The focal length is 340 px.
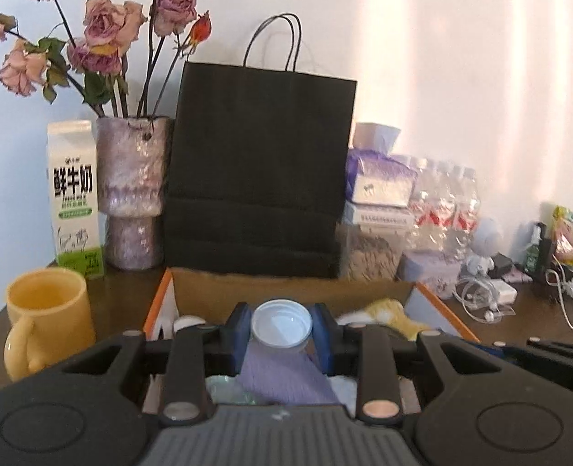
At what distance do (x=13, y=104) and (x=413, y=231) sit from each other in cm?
84.7

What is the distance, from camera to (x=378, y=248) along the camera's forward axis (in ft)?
1.765

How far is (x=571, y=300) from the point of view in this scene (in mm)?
572

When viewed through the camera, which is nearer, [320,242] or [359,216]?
[359,216]

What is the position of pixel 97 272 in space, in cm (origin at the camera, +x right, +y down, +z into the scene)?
(-29.4, 6.2, 46.9)

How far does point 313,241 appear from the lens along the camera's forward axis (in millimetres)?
520

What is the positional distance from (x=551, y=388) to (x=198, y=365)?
3.33 inches

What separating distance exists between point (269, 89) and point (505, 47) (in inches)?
21.87

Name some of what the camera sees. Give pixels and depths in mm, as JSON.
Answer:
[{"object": "wooden tabletop", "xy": [125, 297], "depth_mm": 437}, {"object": "yellow mug", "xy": [45, 320], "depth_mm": 254}, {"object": "black paper bag", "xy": [260, 179], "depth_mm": 487}, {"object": "cardboard box", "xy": [381, 288], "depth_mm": 438}, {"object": "milk carton", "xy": [73, 201], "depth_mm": 412}, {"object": "white bottle cap", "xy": [282, 327], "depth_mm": 139}]

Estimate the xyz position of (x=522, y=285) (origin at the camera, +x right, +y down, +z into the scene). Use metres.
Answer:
(0.548, 0.123, 0.646)

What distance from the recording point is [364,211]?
470 millimetres

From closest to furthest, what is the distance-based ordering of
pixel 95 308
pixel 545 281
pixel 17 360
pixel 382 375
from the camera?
pixel 382 375
pixel 17 360
pixel 95 308
pixel 545 281

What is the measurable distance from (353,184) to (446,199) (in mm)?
253

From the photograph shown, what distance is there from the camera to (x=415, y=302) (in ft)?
1.430

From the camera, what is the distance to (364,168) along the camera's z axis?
18.47 inches

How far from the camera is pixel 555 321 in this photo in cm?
49.1

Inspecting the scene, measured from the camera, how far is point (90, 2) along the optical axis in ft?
0.939

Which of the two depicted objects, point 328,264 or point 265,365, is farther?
point 328,264
